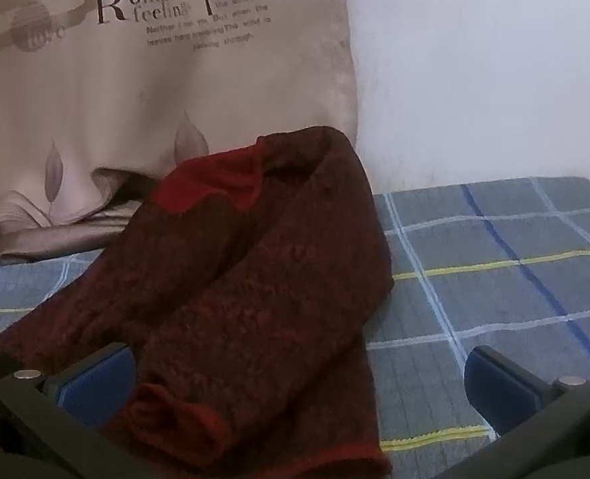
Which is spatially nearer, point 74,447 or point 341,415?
point 74,447

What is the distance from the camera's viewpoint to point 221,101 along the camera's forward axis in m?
0.657

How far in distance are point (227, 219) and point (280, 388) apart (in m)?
0.294

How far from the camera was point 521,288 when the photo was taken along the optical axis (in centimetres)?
42.9

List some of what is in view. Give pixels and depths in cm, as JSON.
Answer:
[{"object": "dark red sweater", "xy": [255, 291], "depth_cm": 36.2}, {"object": "checked blue sheet", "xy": [576, 291], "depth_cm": 41.1}]

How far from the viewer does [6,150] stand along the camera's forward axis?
0.695 m

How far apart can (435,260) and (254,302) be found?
232mm

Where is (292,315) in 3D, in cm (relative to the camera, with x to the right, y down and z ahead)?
(-0.2, 5.1, 33.5)

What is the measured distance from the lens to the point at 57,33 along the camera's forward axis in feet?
2.047

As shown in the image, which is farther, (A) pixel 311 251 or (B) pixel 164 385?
(A) pixel 311 251

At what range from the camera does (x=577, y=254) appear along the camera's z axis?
47.1cm

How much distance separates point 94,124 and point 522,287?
53.7 cm

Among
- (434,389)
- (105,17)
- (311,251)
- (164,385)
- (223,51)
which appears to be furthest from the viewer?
(223,51)

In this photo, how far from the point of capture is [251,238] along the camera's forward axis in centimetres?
55.6

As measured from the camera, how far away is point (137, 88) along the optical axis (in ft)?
1.915

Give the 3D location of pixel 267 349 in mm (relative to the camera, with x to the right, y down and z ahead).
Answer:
(-17, 66, 297)

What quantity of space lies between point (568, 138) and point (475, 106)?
160 millimetres

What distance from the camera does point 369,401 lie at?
0.291 m
